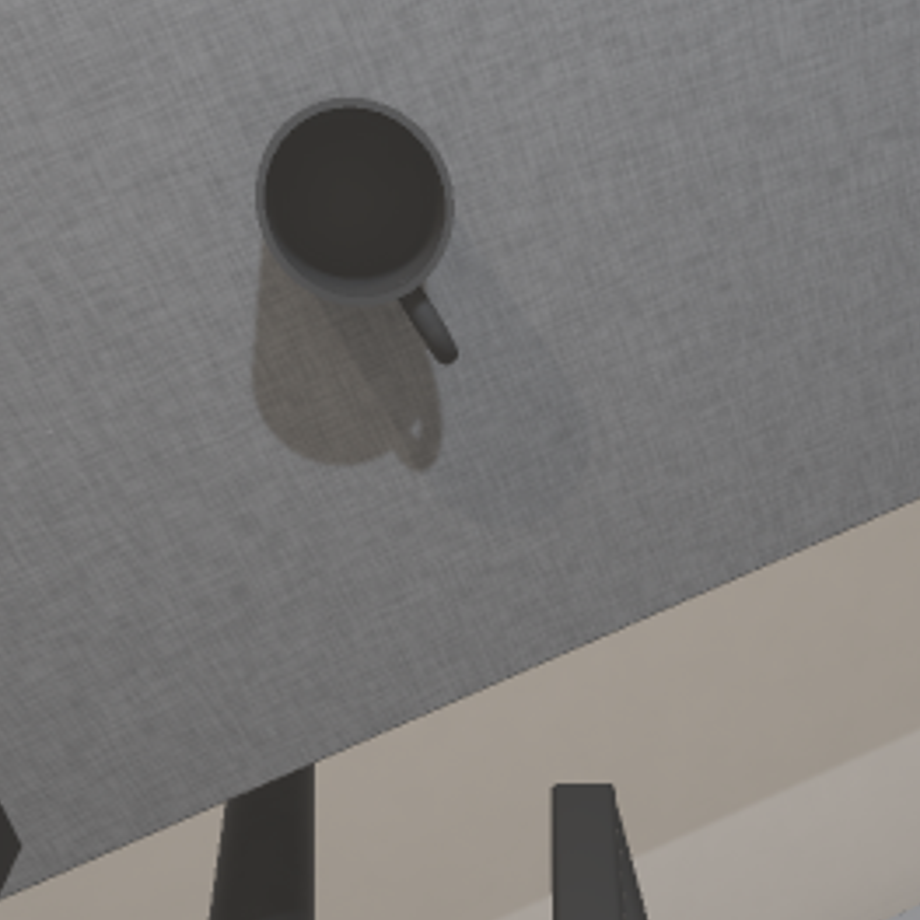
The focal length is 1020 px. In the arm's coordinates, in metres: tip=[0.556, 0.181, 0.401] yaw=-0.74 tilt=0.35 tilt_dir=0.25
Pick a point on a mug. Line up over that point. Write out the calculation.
Mug: pixel (358, 208)
Where the gripper would land: (303, 383)
Error right in the picture ≈ 0.031 m
Error up in the picture ≈ 0.073 m
Picture right, in the arm's axes = (cos(yaw), sin(yaw)) = (cos(-0.74), sin(-0.74)) = (0.738, -0.674)
Picture up, in the arm's axes = (-sin(yaw), cos(yaw)) = (0.674, 0.738)
Move = error right × picture right + error up × picture up = 0.031 × (0.738, -0.674) + 0.073 × (0.674, 0.738) = (0.072, 0.033) m
Target = tip + move = (0.556, 0.181) + (0.072, 0.033) = (0.628, 0.214) m
Length of the move = √(0.072² + 0.033²) = 0.079 m
Already lined up (within 0.02 m)? 0.079 ≥ 0.02, so no
